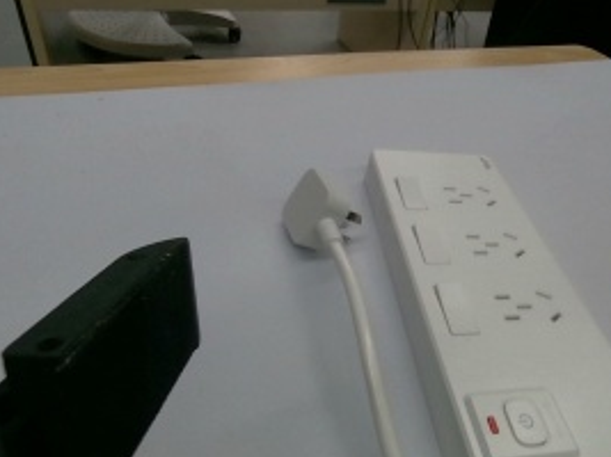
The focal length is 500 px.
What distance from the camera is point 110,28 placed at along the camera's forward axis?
1.807 m

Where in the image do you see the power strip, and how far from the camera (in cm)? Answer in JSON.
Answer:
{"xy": [502, 321], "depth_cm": 22.0}

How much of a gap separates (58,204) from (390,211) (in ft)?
0.612

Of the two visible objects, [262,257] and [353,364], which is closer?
[353,364]

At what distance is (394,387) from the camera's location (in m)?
0.218

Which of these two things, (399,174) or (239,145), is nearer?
(399,174)

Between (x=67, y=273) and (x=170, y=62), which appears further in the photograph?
(x=170, y=62)

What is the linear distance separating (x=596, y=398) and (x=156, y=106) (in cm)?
34.4

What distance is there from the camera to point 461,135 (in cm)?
40.2

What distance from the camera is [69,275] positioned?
0.840 feet

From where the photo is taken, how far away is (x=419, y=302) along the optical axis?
0.227 m

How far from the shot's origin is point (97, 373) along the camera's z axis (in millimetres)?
71

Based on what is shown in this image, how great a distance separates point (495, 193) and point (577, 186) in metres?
0.110

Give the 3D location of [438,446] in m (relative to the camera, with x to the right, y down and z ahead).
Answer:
(0.055, 0.090, 0.199)

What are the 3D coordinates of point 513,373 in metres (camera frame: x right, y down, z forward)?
(0.087, 0.061, 0.199)

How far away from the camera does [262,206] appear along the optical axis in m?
0.307

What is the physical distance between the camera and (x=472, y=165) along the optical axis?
12.62 inches
